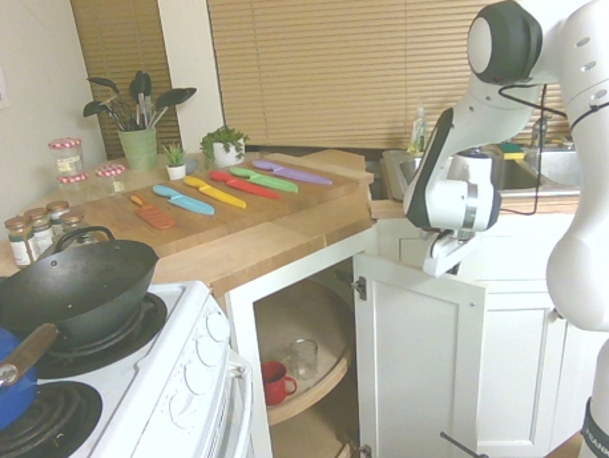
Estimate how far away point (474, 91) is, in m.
0.80
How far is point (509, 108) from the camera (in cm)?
78.8
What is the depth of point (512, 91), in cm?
76.7
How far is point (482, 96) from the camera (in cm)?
79.2
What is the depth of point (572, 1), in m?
0.63
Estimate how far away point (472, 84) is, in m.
0.80
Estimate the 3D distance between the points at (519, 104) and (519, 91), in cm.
2.4
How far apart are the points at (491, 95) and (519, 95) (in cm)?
3.9
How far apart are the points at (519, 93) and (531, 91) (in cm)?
2.1
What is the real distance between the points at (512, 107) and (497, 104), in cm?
2.2
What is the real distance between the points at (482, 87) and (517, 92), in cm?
5.1
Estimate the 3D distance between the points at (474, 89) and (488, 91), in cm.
2.6
